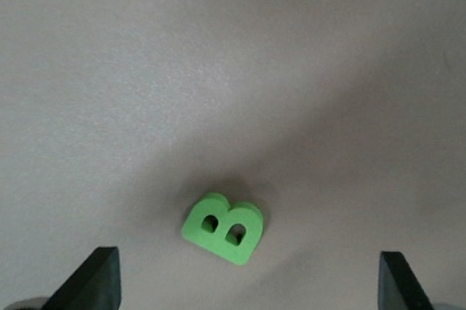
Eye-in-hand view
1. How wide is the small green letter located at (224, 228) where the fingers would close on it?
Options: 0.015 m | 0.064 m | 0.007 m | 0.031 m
0.031 m
